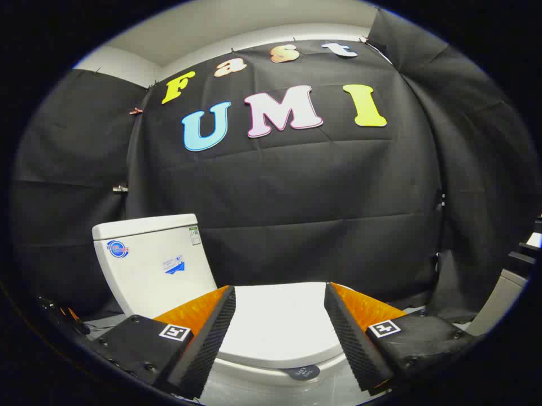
The front-to-back separation from the spot at pixel (201,277) back to the spot at pixel (202,137) is 44.8 cm.
From where the picture was taken, the spot at pixel (190,135) is about 90.9 cm away.
Comparing how far the spot at pixel (375,249) and the spot at pixel (187,123) are from the camera, the nearer is the spot at pixel (375,249).
The image puts the spot at pixel (423,171) at a depth of 61.2 cm.
